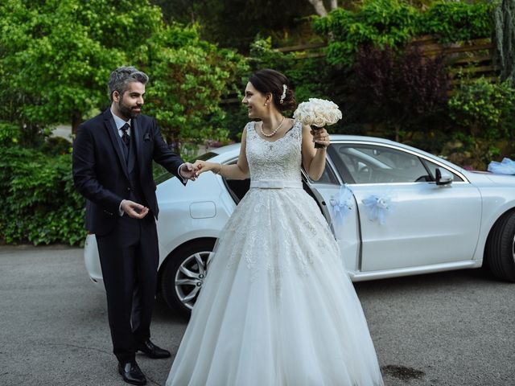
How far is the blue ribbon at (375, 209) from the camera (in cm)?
492.2
